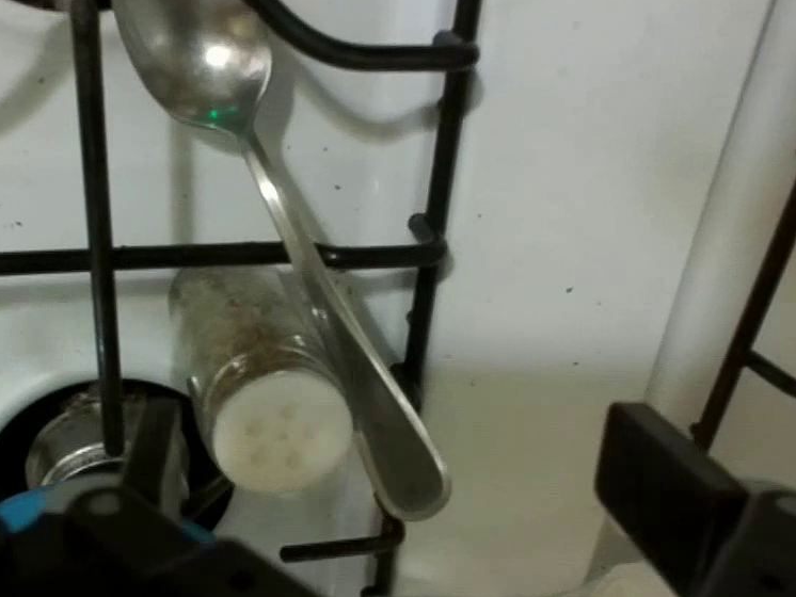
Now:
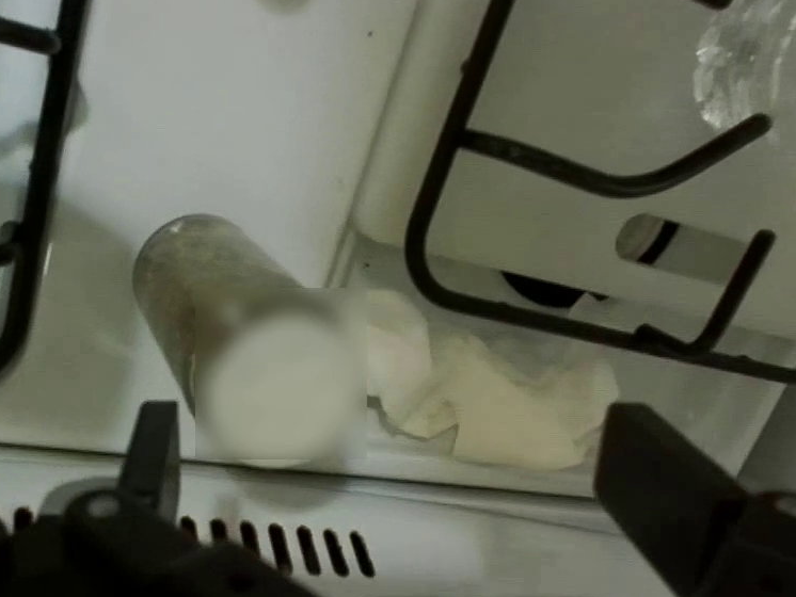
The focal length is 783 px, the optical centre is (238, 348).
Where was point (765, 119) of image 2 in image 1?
out of view
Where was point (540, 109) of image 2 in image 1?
[752, 436]
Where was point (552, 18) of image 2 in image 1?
[757, 389]
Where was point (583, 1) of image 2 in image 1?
[783, 368]
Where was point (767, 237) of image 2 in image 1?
out of view
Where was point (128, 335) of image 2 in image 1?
out of view
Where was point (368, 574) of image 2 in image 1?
out of view
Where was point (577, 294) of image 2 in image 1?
out of view
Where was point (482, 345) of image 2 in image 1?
hidden
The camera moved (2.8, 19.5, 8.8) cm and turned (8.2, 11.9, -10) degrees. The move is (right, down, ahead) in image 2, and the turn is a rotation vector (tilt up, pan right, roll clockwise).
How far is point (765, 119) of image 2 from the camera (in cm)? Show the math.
Match in image 1: out of view, so can't triangulate
Depth ≈ 24.9 cm
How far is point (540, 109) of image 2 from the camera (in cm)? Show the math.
Match in image 1: (752, 436)
Lens distortion: small
Corrected for the turn = (752, 436) rotated by (-8.2, -11.9, 10) degrees = (527, 606)
Disparity in y = 606 − 109 = 497 px
Pixels from centre = 606 − 348 = 258 px
Depth = (focal length × move down − pixels from centre × move ahead) ÷ disparity = (783 × 19.5 − 258 × 8.8) ÷ 497 = (15268.5 − 2270.4) ÷ 497 = 12998.1 ÷ 497 = 26.2 cm
